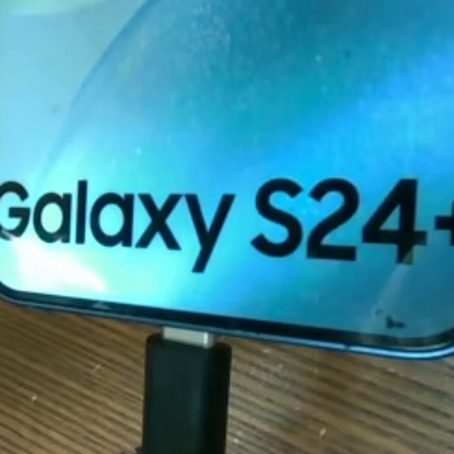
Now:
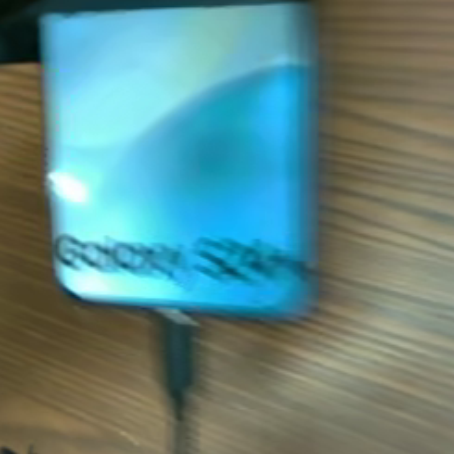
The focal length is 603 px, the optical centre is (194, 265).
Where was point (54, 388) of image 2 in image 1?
out of view
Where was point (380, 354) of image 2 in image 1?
out of view
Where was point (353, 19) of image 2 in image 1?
out of view
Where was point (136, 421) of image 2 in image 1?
out of view
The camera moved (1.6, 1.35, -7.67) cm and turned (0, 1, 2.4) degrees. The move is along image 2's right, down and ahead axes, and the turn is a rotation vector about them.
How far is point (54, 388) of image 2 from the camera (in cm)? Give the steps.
Same point in image 1: out of view, so can't triangulate
Depth ≈ 26.8 cm
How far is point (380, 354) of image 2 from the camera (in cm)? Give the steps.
Same point in image 1: out of view, so can't triangulate
Depth ≈ 22.9 cm
